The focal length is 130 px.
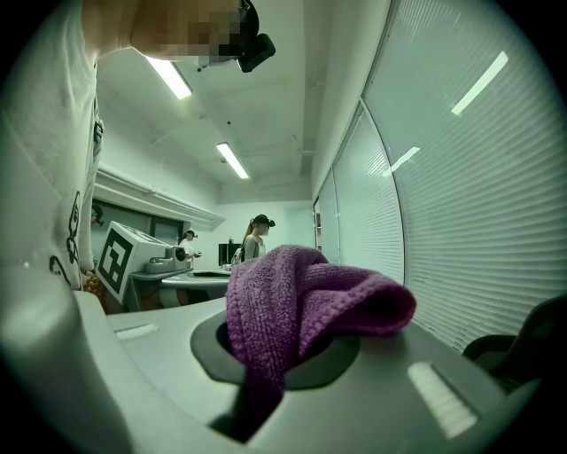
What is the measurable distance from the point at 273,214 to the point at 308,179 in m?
1.559

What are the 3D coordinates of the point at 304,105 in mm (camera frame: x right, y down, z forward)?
(381, -1934, 1767)

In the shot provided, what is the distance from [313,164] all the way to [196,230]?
12.585ft

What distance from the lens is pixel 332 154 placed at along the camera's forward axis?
1.763 meters

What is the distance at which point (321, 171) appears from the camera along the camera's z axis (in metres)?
2.549

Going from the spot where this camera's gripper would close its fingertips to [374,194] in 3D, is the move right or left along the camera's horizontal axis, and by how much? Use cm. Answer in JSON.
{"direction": "right", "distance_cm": 72.4}

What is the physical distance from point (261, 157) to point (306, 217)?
2095 mm

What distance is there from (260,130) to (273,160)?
3.628 ft

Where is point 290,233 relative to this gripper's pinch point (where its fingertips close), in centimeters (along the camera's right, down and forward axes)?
(27.1, 25.7, 379.9)

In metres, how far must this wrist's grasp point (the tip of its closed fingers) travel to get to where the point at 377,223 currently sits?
1.054

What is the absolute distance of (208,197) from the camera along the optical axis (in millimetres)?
3875

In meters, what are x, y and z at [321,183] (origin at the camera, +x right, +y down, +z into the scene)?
(0.814, -0.795, 2.612)

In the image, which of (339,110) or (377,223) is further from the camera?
(339,110)

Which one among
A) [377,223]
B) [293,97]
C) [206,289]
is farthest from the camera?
[293,97]

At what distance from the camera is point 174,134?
2024mm

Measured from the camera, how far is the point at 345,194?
1.512 meters

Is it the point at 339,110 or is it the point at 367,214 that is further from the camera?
the point at 339,110

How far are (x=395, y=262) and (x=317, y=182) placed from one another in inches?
102.58

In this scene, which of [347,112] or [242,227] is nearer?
[347,112]

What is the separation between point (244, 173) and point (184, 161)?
1605 mm

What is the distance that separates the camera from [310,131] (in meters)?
2.478

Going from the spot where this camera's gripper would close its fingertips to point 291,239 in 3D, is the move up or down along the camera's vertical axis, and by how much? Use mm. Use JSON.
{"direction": "down", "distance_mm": 436}

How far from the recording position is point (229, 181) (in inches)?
171.45

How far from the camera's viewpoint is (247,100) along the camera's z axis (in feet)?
5.576

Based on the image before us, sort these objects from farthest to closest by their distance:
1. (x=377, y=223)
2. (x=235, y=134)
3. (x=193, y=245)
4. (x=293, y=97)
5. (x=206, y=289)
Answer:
1. (x=193, y=245)
2. (x=235, y=134)
3. (x=293, y=97)
4. (x=377, y=223)
5. (x=206, y=289)

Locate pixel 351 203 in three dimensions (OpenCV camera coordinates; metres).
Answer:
(0.755, -0.210, 1.341)

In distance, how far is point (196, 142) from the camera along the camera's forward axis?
7.858ft
